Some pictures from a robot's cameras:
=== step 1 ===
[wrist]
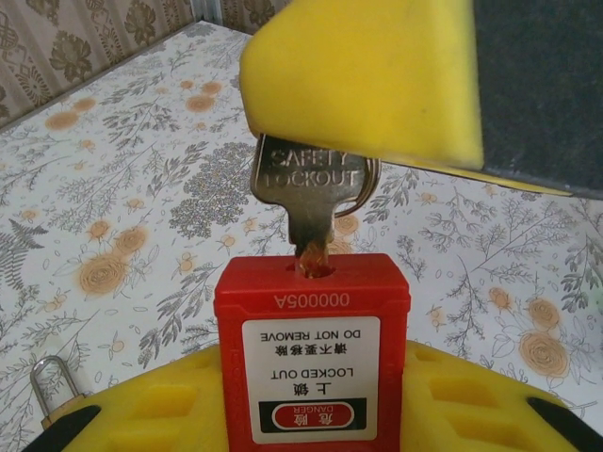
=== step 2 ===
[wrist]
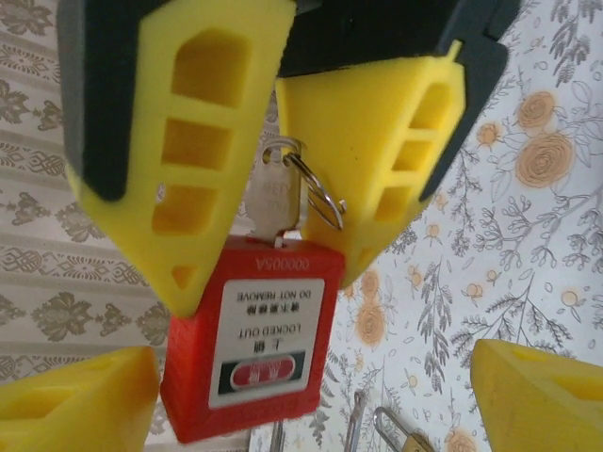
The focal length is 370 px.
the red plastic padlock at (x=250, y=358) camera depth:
8.4cm
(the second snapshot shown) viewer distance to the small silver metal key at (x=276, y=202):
8.9cm
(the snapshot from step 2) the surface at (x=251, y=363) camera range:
8.4cm
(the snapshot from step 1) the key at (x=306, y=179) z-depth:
7.0cm
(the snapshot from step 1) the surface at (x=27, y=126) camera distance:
47.5cm
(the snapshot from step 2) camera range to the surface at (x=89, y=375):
7.5cm
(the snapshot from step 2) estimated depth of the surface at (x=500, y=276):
27.0cm
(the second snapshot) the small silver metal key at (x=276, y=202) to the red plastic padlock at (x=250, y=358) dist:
3.7cm
